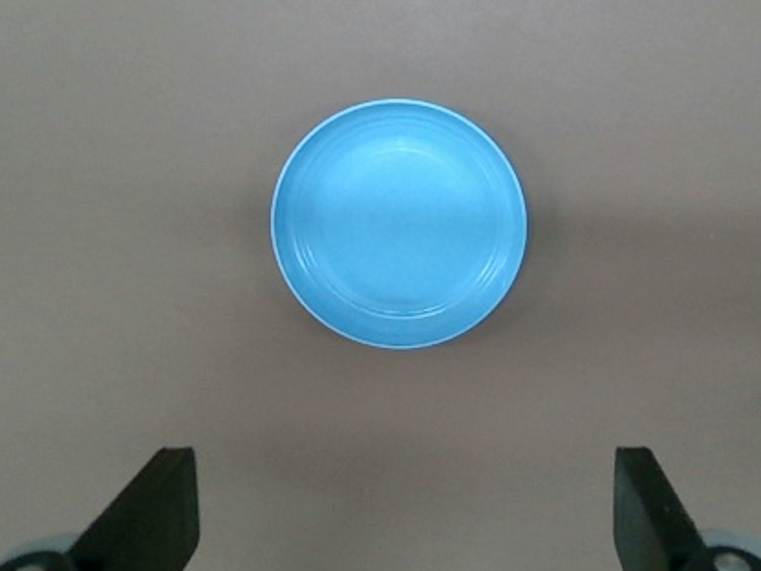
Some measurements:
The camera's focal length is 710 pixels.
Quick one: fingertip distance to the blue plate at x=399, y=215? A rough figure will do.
about 41 cm

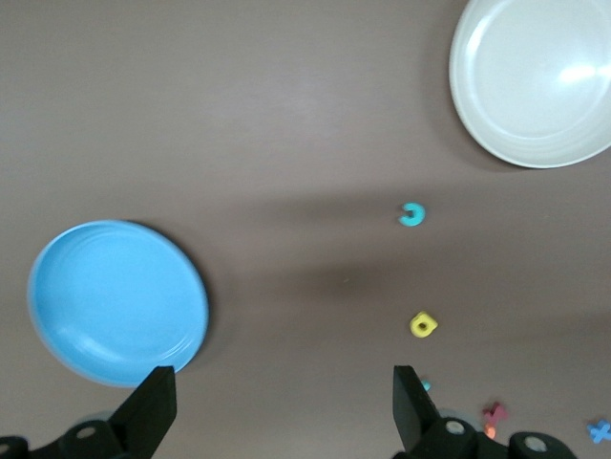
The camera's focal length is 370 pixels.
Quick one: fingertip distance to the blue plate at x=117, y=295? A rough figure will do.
about 34 cm

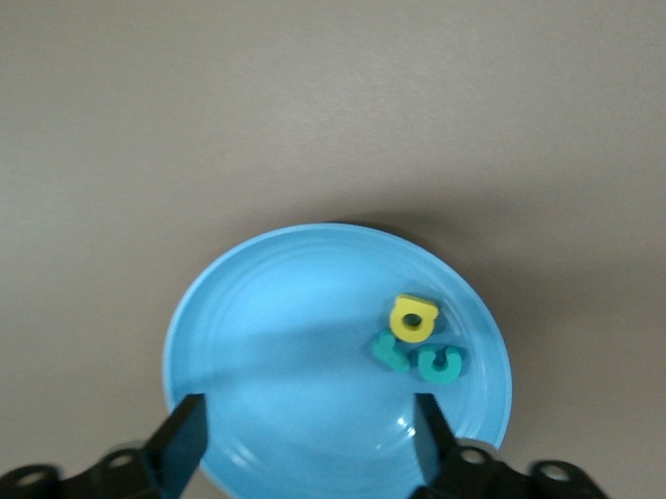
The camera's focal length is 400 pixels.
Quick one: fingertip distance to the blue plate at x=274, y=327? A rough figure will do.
about 9 cm

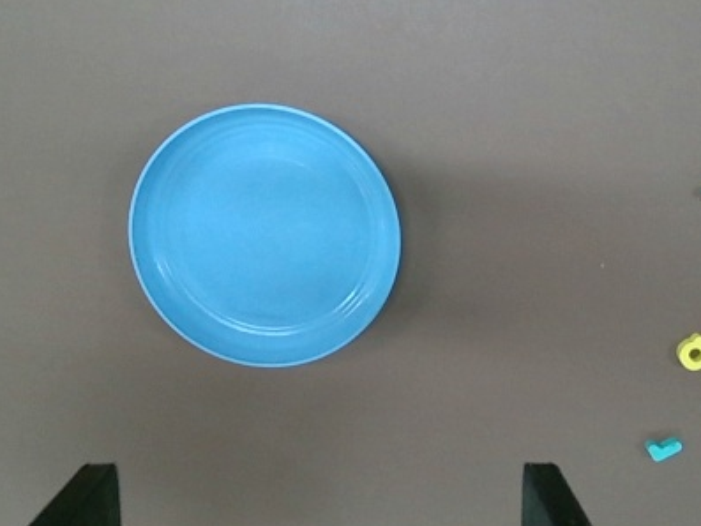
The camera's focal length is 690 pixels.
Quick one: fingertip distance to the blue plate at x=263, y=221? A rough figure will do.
about 36 cm

